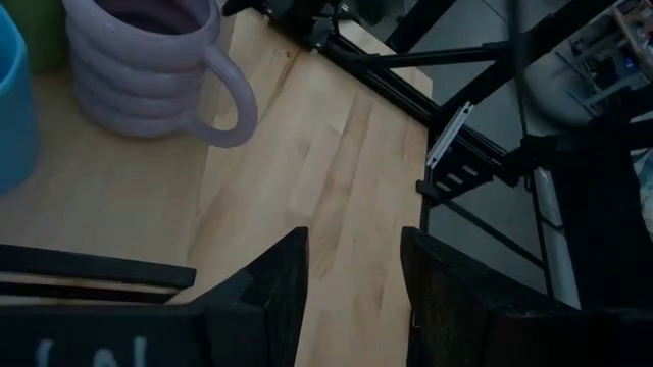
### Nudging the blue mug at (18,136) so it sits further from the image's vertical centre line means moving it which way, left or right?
left

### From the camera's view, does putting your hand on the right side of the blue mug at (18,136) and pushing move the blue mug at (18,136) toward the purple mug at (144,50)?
no

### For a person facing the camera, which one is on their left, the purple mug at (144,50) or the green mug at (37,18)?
the purple mug

